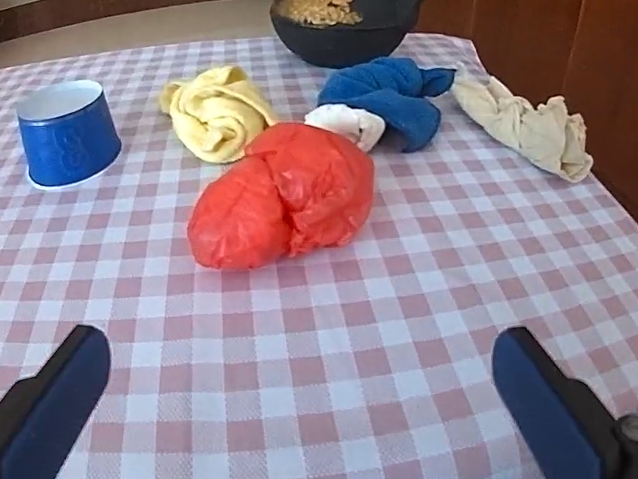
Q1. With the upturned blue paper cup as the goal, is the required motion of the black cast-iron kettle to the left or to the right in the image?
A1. left

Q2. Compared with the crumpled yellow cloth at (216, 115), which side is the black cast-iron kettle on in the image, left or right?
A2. right

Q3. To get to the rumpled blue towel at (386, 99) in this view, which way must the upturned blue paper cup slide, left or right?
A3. right

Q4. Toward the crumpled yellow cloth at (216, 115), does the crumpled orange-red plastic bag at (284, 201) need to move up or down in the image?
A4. up

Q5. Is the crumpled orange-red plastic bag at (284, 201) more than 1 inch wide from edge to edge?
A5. Yes

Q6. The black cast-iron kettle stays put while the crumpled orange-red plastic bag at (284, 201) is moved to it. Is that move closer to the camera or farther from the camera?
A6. farther

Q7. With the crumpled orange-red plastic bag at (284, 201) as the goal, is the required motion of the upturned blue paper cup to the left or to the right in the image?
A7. right

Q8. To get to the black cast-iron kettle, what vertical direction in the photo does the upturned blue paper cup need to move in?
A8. up

